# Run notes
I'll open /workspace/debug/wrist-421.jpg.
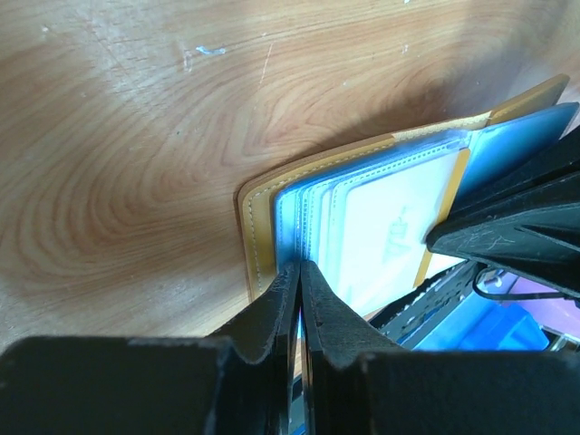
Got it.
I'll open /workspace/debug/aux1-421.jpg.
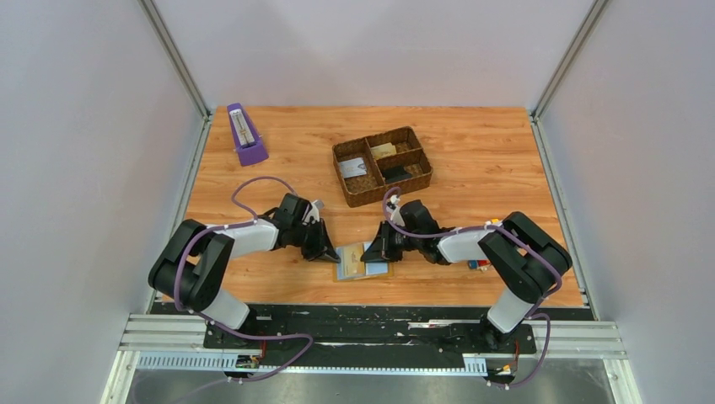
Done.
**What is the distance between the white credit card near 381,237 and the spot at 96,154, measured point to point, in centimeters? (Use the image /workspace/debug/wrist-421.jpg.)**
10.7

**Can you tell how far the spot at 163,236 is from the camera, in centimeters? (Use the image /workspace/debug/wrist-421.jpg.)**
10.6

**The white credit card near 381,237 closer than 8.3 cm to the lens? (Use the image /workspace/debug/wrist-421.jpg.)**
no

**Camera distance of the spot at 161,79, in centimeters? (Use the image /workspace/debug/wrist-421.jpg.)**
8.2

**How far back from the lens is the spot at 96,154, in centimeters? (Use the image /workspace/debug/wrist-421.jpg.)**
8.2

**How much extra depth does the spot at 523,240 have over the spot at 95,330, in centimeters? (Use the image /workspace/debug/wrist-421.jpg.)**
6.0

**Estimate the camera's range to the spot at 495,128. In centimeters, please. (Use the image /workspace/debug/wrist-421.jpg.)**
14.4

